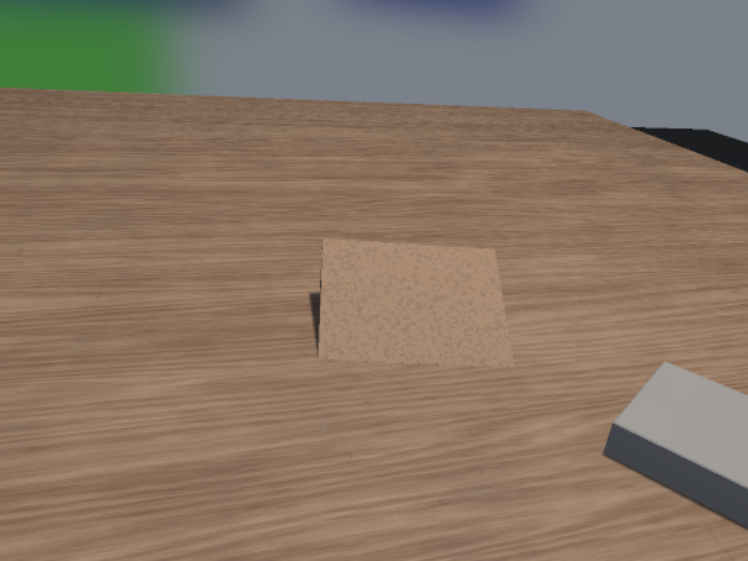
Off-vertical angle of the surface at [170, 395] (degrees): 90
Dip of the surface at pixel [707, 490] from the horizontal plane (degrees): 90
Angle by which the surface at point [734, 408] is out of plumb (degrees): 90
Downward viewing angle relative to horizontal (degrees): 26
